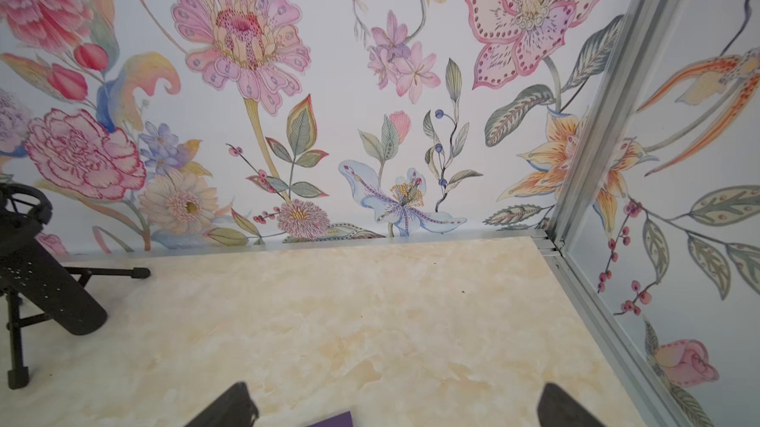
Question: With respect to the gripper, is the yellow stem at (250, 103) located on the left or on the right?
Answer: Left.

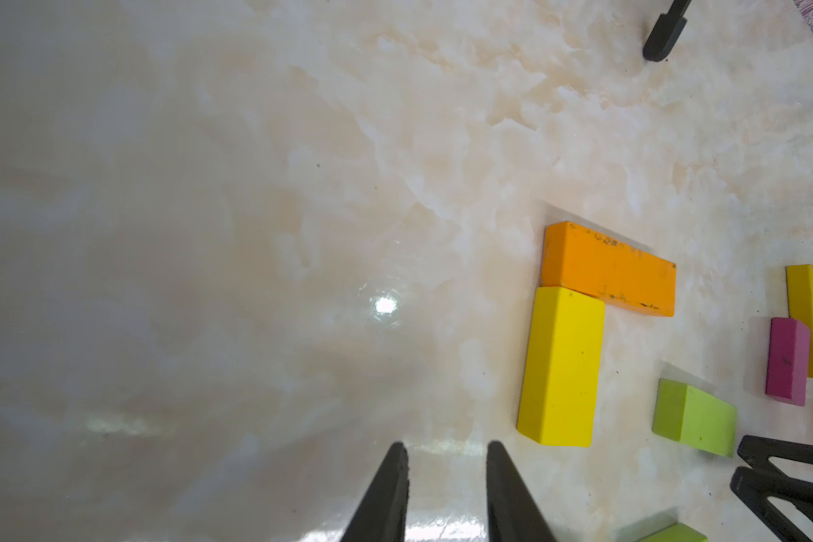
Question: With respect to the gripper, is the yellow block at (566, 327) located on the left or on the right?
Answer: Right.

